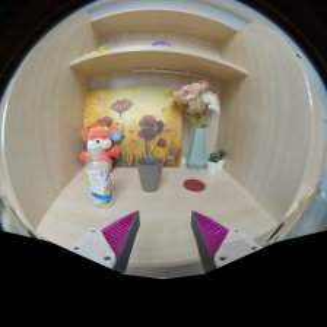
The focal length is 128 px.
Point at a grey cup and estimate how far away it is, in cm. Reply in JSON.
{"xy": [151, 175], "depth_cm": 39.6}
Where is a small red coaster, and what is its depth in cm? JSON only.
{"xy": [194, 184], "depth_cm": 49.1}
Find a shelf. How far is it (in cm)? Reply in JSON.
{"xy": [158, 61], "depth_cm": 42.6}
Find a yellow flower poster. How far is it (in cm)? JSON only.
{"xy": [140, 123], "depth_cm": 57.1}
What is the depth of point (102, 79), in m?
0.523
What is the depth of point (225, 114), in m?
0.597
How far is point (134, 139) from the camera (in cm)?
58.0
